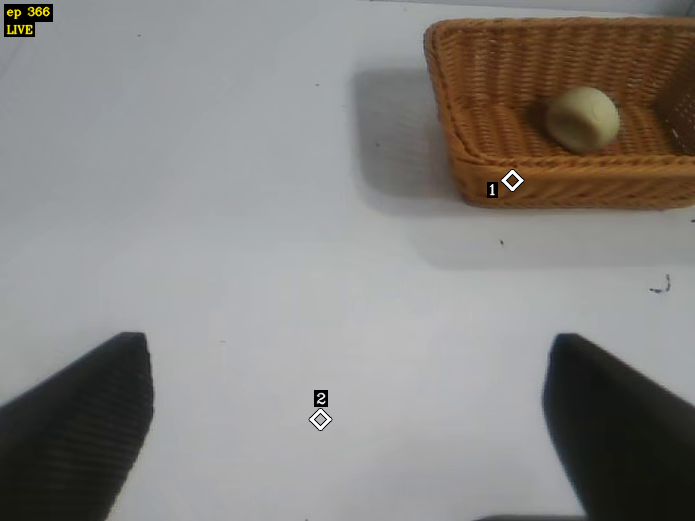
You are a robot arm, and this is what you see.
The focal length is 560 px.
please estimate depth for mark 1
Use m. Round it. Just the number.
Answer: 0.38
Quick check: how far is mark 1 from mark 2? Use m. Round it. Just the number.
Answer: 0.20
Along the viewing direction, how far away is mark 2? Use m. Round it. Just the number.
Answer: 0.34
